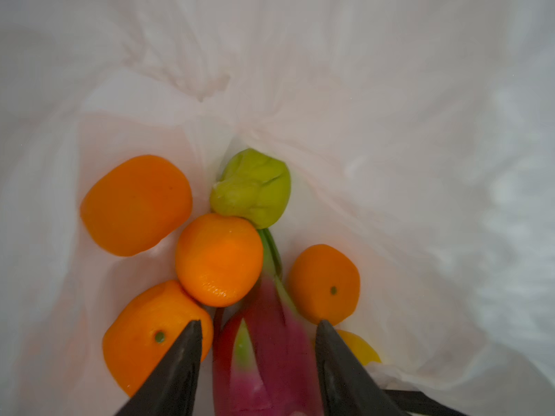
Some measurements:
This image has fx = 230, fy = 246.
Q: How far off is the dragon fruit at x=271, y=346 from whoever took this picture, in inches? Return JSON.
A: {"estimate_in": 6.7}
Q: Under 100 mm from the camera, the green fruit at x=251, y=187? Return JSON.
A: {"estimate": false}
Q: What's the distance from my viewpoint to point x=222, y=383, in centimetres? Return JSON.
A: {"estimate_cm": 16.8}
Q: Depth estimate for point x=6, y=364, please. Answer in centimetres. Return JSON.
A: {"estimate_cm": 15.1}
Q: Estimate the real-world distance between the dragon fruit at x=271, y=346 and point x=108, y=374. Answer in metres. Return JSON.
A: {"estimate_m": 0.134}
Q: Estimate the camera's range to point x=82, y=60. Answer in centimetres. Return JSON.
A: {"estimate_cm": 19.9}
